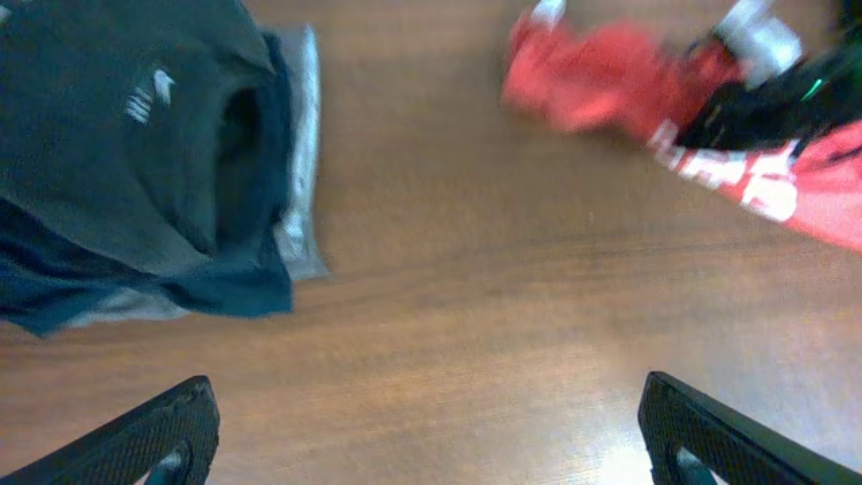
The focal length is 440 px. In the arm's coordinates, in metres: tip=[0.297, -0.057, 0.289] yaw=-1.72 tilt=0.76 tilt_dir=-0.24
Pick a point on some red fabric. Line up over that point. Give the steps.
Red fabric: at (597, 80)
Where the gripper would land: (398, 381)
Gap right in the image: about 0.187 m
Gap up in the image: about 0.287 m
Image right, in the arm's axes = (cos(yaw), sin(yaw)) = (cos(-1.72), sin(-1.72)) = (-0.149, -0.989)
Image up, in the arm's axes = (-sin(yaw), cos(yaw)) = (0.989, -0.149)
Move = gap right * image right + gap up * image up = 0.187 * (-0.149, -0.989) + 0.287 * (0.989, -0.149) = (0.256, -0.228) m
Target = tip + move = (0.297, -0.057) + (0.256, -0.228) = (0.553, -0.285) m
Length of the move = sqrt(0.256^2 + (-0.228)^2) = 0.343 m
Already lined up (within 0.02 m)? 0.343 >= 0.02, so no
